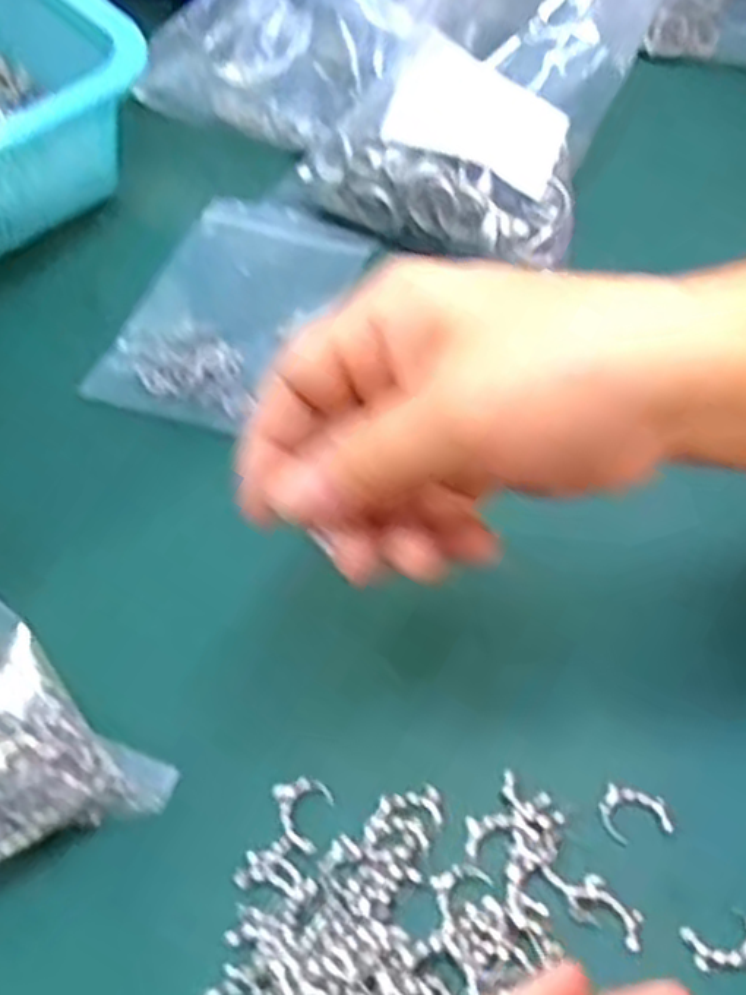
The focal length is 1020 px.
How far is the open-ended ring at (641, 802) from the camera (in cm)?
30.5
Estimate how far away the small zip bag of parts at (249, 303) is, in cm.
42.4
